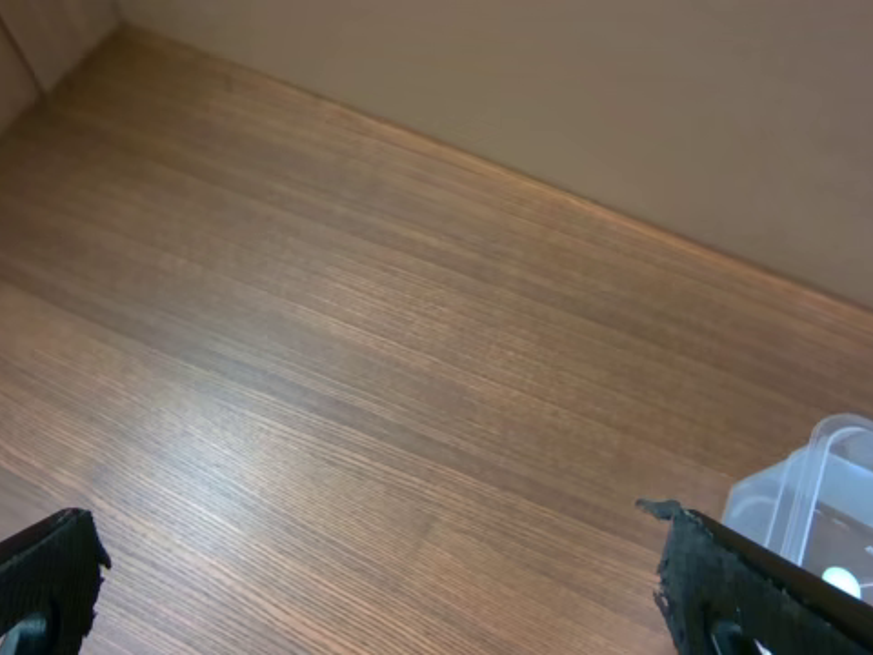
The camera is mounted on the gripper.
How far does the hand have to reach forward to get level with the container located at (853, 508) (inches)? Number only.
8
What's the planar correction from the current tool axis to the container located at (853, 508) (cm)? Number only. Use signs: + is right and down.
[28, 18]
